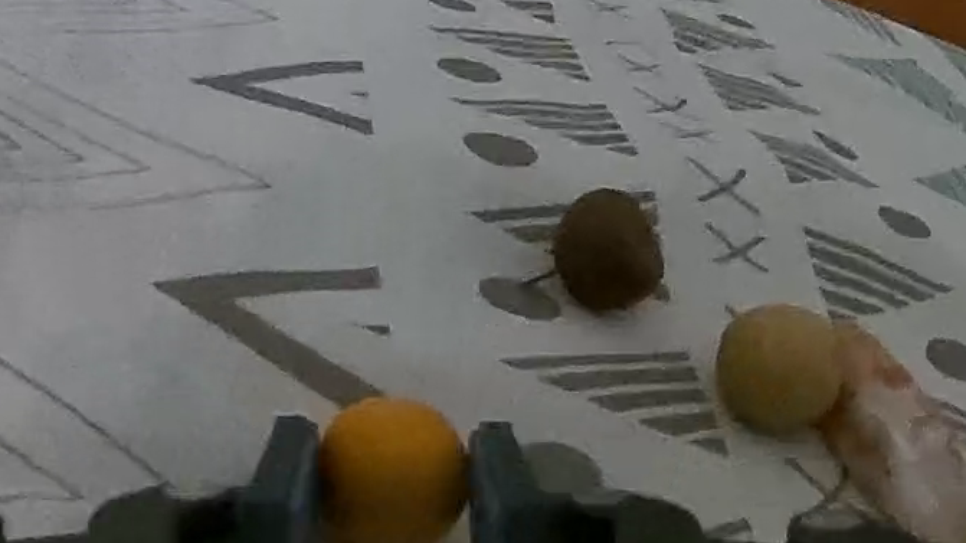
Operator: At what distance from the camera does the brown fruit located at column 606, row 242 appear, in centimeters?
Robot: Depth: 23.1 centimeters.
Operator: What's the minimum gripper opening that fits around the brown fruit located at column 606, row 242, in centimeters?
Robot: The brown fruit located at column 606, row 242: about 2.4 centimeters.
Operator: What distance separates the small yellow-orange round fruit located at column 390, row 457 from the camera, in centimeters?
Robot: That's 13.7 centimeters.
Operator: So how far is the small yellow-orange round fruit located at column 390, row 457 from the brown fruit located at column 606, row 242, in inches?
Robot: About 4.2 inches.
